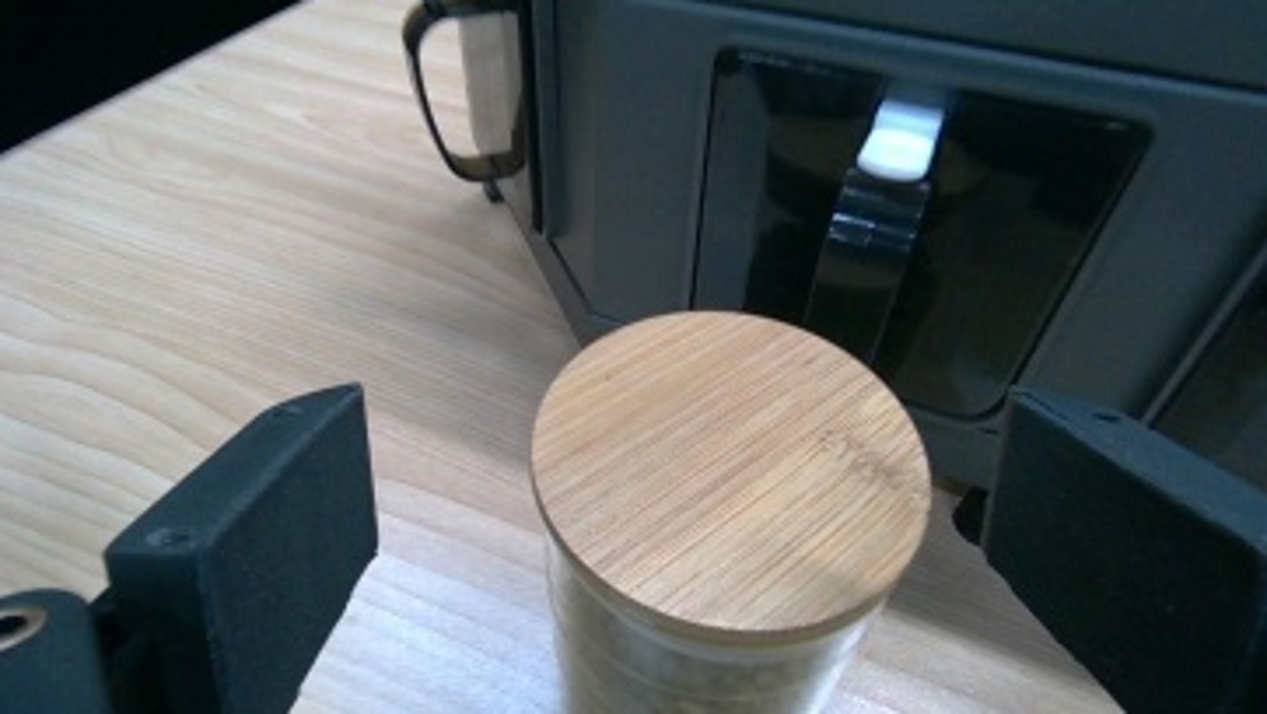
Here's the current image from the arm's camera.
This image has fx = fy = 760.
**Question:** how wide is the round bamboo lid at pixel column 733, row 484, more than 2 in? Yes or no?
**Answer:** yes

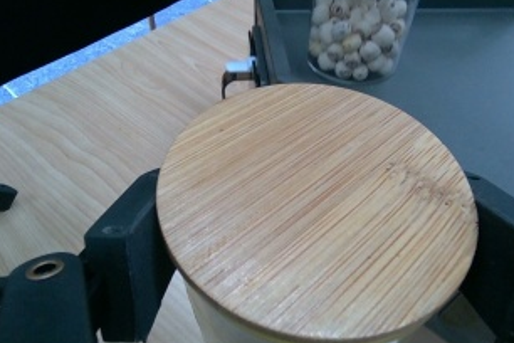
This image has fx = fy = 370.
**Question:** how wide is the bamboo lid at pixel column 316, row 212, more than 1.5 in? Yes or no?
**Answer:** yes

